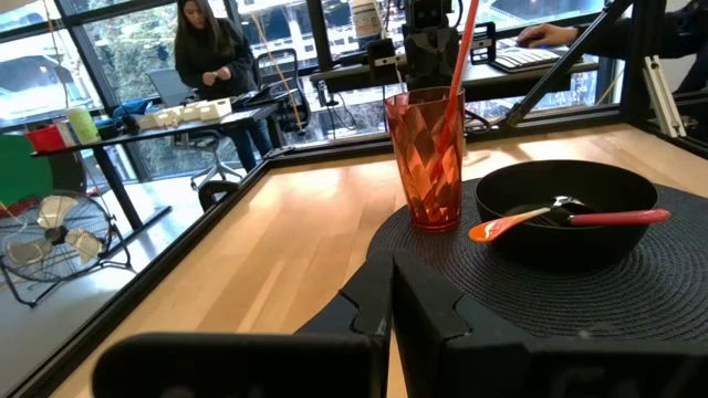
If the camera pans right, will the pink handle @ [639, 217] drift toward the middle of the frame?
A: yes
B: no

A

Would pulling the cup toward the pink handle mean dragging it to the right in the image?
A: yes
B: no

A

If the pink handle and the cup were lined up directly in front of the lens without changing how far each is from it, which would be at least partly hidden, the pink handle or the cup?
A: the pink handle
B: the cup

B

